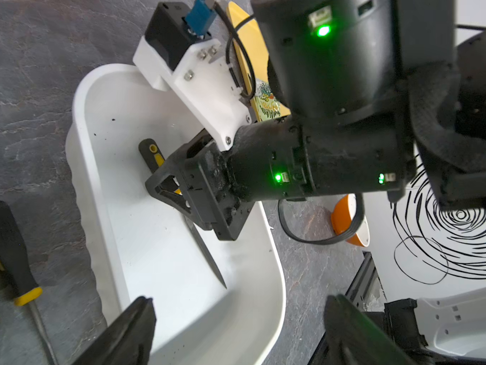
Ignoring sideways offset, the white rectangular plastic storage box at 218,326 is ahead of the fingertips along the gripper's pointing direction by 0.09m.
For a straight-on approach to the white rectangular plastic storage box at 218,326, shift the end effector 0.02m to the left and 0.16m down.
